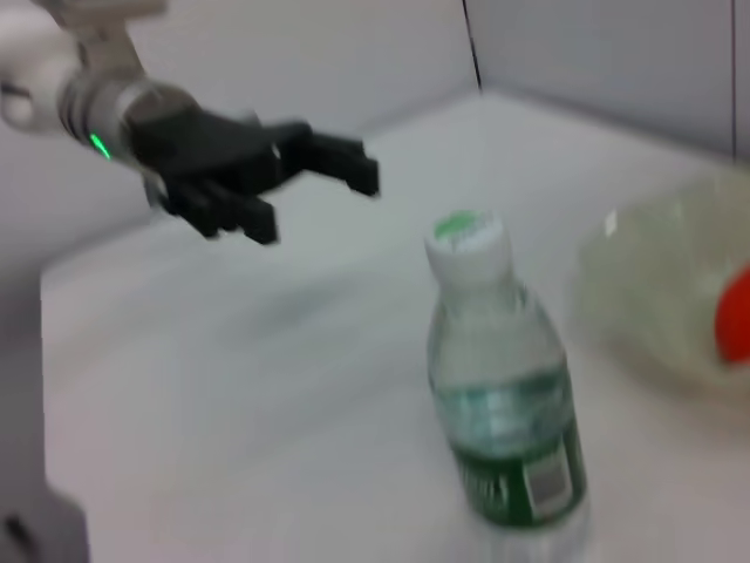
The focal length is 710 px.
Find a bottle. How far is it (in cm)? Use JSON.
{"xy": [498, 364], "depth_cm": 28.8}
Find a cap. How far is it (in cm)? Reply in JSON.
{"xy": [470, 255], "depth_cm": 26.3}
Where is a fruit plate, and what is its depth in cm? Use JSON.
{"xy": [662, 257], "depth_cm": 48.5}
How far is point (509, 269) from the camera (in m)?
0.28
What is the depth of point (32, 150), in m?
0.77
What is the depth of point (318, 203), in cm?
76.9
